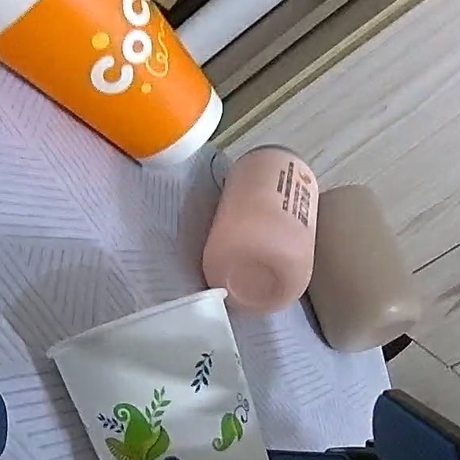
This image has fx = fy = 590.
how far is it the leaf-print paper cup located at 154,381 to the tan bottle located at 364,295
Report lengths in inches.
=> roughly 9.5 in
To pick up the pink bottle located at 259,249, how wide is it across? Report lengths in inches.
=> roughly 2.2 in
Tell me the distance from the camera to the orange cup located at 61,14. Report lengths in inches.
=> roughly 9.6 in
